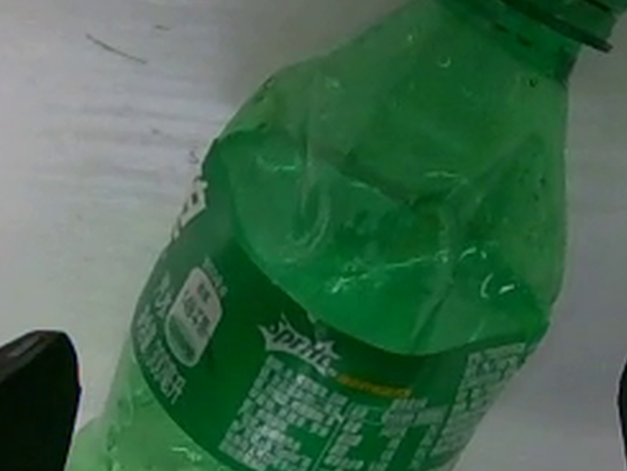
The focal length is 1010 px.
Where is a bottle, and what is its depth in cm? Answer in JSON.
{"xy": [351, 285], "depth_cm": 14.0}
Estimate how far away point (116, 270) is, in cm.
20.6
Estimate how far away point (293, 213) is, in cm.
14.3
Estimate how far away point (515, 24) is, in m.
0.145
